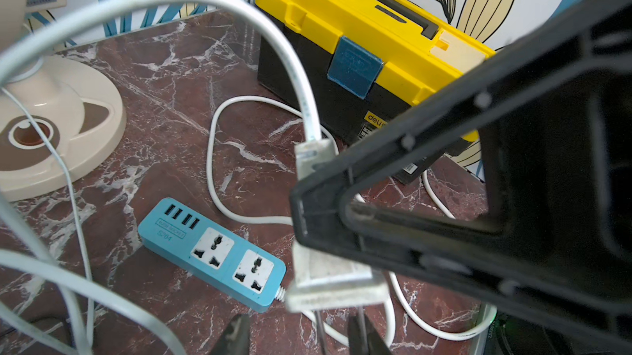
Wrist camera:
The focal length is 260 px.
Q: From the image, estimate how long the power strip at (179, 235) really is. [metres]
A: Somewhere around 0.158 m.
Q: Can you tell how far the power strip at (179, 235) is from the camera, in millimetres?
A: That's 280 mm.
